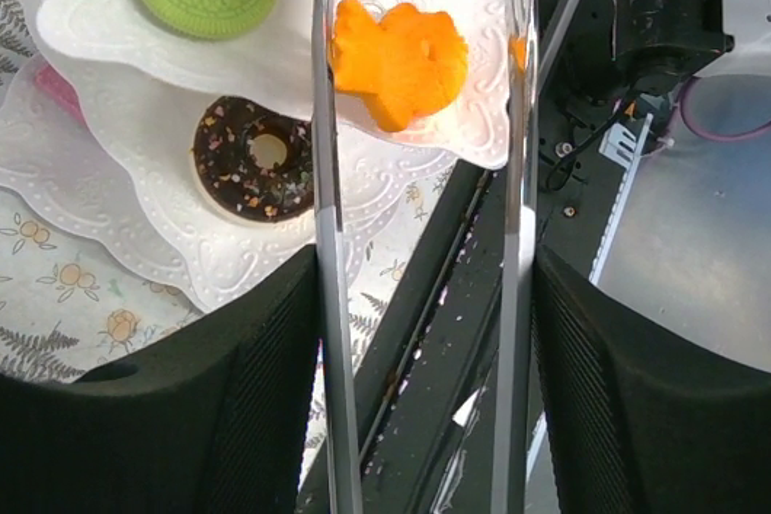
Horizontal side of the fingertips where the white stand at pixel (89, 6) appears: left
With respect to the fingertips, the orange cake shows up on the left side of the frame.
